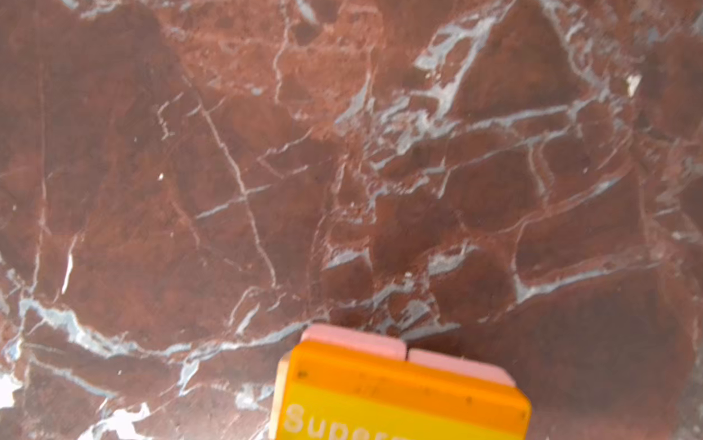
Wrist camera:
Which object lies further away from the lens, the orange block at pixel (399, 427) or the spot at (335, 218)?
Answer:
spot at (335, 218)
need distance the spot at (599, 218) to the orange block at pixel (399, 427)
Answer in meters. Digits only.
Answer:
0.095
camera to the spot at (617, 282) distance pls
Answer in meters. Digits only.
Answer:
0.121
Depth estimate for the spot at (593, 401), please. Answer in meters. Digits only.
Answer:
0.119
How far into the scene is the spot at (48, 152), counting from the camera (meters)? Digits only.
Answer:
0.153
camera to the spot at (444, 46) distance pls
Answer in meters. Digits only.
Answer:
0.135
